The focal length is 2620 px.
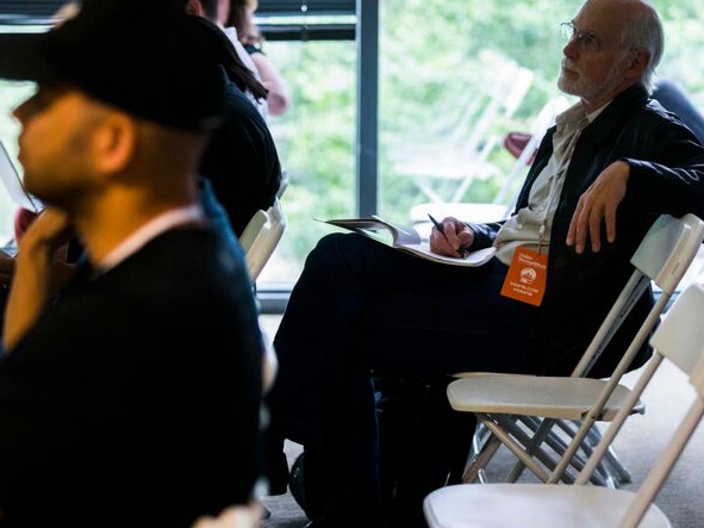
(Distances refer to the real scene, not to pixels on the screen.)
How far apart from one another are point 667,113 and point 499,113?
5.72 meters

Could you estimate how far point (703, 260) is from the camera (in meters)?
11.3

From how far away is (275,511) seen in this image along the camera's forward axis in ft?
23.1

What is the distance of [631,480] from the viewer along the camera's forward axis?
772cm

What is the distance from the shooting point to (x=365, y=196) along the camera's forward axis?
39.8 ft

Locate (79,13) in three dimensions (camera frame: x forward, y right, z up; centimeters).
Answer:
(270, -28, 26)

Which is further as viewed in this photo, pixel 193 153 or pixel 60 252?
pixel 60 252

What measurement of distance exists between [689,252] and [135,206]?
3.07 meters

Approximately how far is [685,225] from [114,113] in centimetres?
321

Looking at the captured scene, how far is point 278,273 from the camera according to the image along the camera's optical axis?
12641 millimetres

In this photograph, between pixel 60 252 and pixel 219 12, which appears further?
pixel 219 12

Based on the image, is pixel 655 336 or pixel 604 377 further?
pixel 604 377

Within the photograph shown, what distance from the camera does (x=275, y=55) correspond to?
11.9 metres

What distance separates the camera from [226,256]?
2.72 metres

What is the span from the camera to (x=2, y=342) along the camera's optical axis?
334cm

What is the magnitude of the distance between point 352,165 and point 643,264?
631 cm

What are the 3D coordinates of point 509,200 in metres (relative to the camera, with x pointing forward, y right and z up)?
(12.59, 0.76, 0.30)

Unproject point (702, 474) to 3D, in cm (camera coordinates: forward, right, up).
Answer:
(789, 106, -64)

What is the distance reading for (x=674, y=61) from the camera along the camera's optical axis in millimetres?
12134

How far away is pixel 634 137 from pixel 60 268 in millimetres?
2148

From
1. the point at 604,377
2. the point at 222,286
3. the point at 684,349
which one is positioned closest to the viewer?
the point at 222,286

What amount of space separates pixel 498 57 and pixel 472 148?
491mm

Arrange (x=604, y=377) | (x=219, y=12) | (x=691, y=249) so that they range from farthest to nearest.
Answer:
(x=219, y=12)
(x=604, y=377)
(x=691, y=249)
